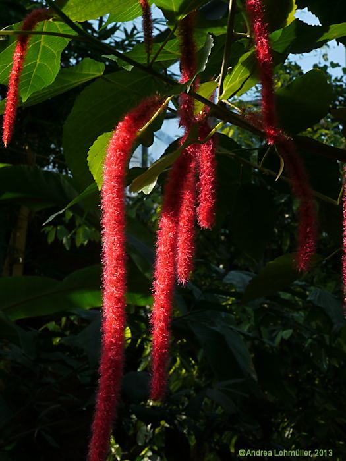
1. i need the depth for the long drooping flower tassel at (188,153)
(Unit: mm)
904 millimeters
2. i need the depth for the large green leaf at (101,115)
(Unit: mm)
1150 millimeters
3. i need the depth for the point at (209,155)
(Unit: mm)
941 millimeters
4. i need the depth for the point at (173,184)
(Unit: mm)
883 millimeters
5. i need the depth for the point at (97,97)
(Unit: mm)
1137 millimeters
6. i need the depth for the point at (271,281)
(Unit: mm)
1258 millimeters
